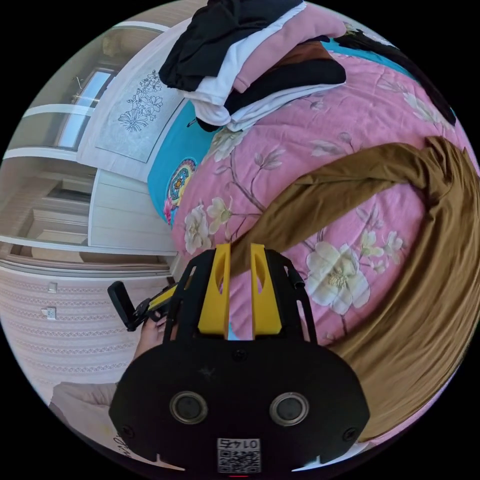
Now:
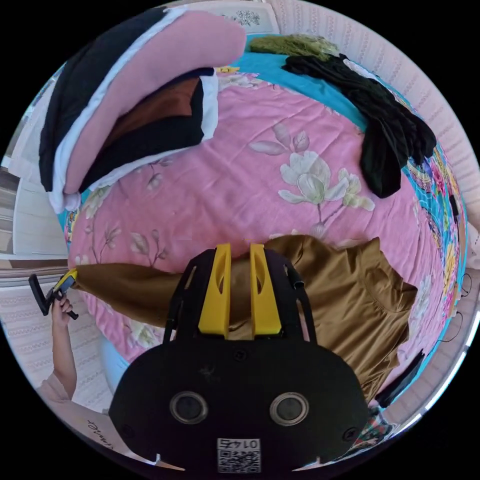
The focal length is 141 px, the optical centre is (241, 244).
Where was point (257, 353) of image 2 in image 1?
on the gripper
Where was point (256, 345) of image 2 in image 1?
on the gripper
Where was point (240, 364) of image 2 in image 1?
on the gripper
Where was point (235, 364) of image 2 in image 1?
on the gripper
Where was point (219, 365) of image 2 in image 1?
on the gripper
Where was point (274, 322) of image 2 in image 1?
on the gripper
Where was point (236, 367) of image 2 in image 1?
on the gripper
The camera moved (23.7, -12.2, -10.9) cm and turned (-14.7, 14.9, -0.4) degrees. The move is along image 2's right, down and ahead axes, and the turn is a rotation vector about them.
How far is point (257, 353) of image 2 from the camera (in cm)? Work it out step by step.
Same point in image 1: it moves with the camera, so can't triangulate
Depth by eye ≈ 4.5 cm
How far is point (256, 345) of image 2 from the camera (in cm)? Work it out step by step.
Same point in image 1: it moves with the camera, so can't triangulate
Depth by eye ≈ 4.7 cm
